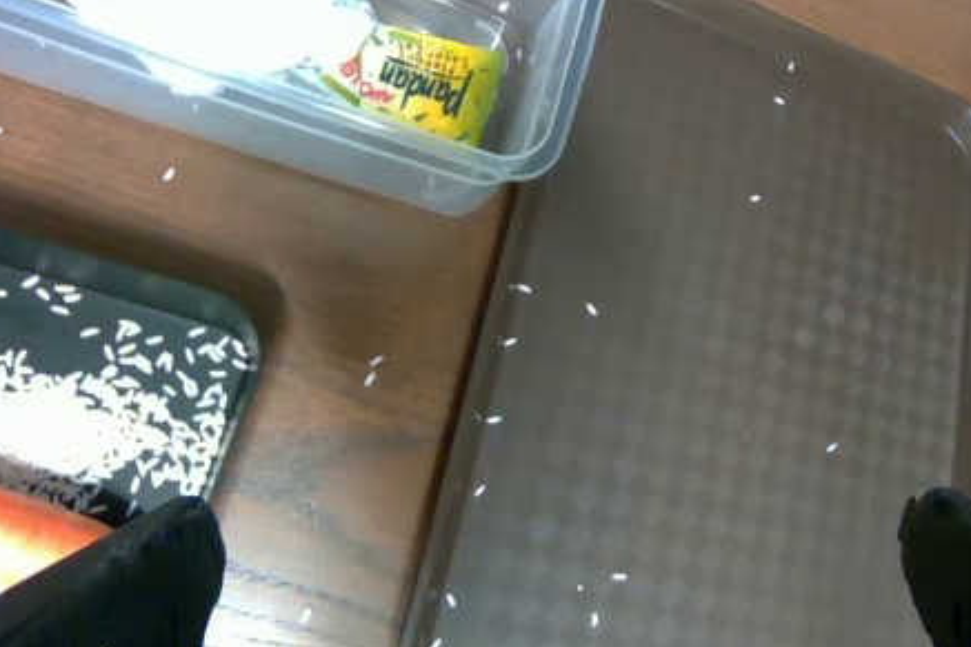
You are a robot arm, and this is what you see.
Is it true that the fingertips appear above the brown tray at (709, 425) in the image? no
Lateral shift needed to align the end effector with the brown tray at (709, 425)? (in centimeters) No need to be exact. right: 7 centimeters
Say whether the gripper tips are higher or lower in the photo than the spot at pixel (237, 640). higher
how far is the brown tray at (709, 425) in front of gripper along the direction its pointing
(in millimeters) approx. 226 millimeters
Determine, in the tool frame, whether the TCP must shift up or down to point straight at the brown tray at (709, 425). down
